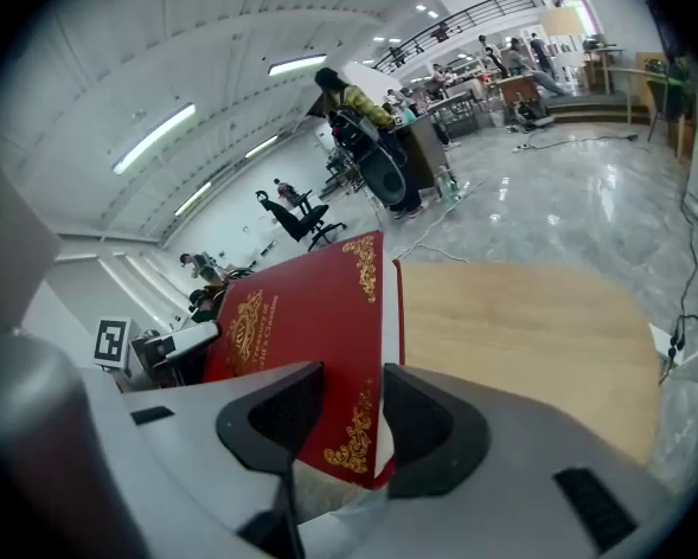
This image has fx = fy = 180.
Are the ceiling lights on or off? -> The ceiling lights are on.
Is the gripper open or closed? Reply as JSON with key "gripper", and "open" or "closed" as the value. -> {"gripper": "open"}
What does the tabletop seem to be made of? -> It seems to be made of light-coloured wood or a wood-look board.
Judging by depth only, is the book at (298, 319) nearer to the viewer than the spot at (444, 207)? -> yes
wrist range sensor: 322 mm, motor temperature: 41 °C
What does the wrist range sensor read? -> The wrist range sensor reads 322 mm.
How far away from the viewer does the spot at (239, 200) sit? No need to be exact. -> 4.2 m
